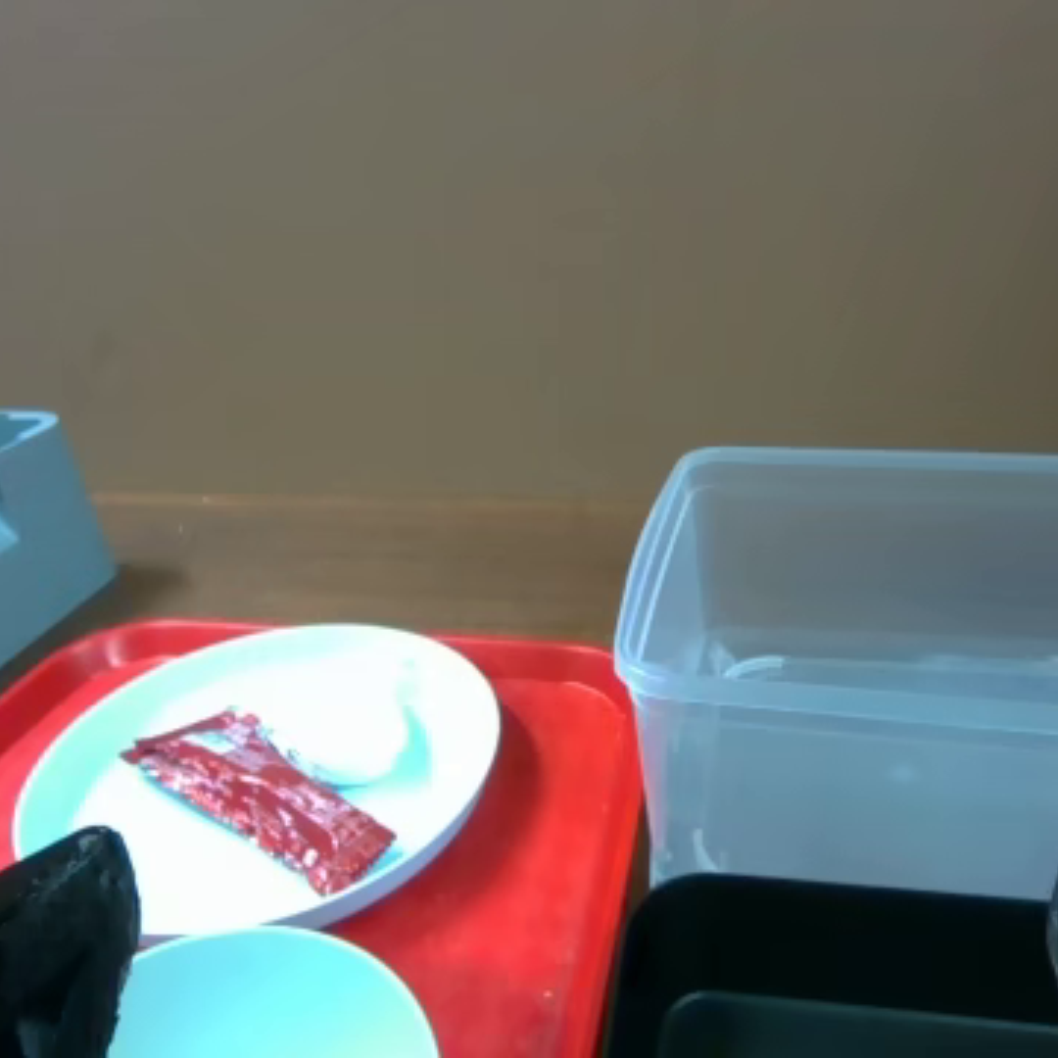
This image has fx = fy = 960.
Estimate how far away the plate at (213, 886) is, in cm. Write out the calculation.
True size: about 17.8 cm
Edges: (22, 796), (488, 765)
Size in the image = sqrt((488 - 22)^2 + (796 - 765)^2) = 467 px
Distance = focal length * true size / size in the image = 960 * 17.8 / 467 = 36.6 cm
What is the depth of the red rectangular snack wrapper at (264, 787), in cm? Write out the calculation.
True size: about 3.1 cm
Edges: (236, 829), (284, 759)
Size in the image = sqrt((284 - 236)^2 + (829 - 759)^2) = 85 px
Distance = focal length * true size / size in the image = 960 * 3.1 / 85 = 35.0 cm
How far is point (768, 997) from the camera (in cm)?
28.8
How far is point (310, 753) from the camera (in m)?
0.40
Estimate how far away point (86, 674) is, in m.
0.46
